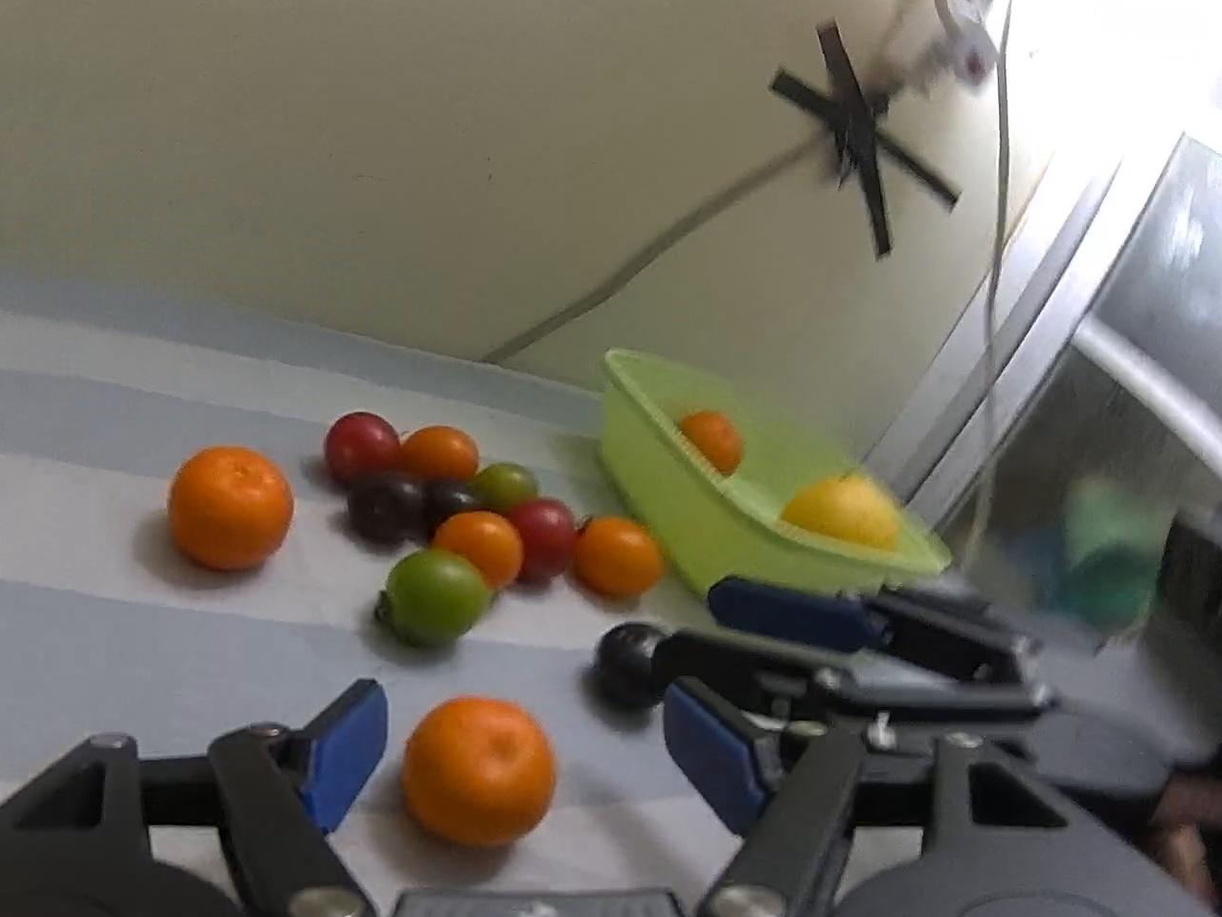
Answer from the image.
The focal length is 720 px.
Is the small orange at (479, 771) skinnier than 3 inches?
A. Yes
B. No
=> A
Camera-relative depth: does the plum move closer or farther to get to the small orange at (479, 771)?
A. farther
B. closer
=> B
